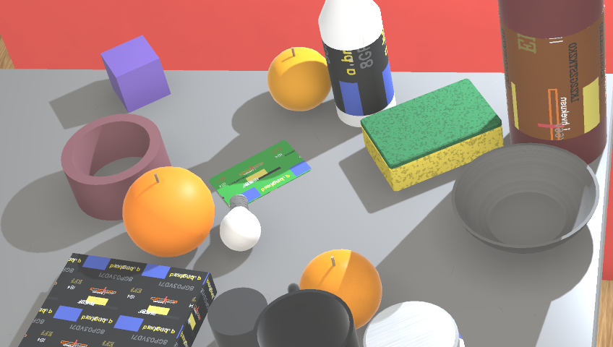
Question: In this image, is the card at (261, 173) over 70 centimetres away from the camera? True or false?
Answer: True.

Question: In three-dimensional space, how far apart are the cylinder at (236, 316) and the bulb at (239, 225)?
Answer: 11.2 centimetres.

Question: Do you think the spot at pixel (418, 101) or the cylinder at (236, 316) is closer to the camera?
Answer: The cylinder at (236, 316).

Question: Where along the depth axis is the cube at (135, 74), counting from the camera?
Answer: 131.9 centimetres.

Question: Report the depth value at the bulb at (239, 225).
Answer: 115.0 centimetres.

